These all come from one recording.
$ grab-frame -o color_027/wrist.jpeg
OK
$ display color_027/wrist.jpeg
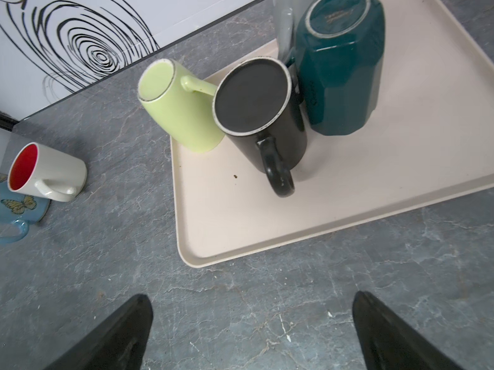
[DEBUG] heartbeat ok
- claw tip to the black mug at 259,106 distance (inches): 5.8
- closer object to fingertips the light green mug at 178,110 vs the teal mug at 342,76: teal mug
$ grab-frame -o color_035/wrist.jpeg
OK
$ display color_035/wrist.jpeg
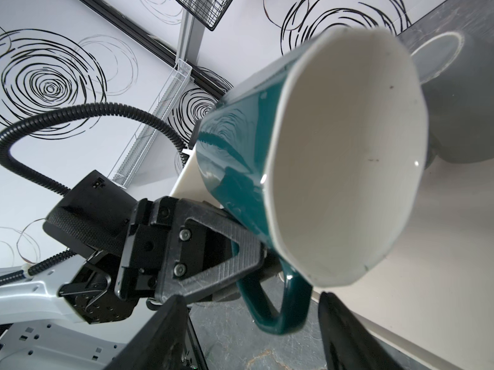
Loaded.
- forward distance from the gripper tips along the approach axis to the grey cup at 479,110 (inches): 4.8
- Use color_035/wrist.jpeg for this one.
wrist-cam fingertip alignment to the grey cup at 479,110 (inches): 7.5 right and 2.4 up
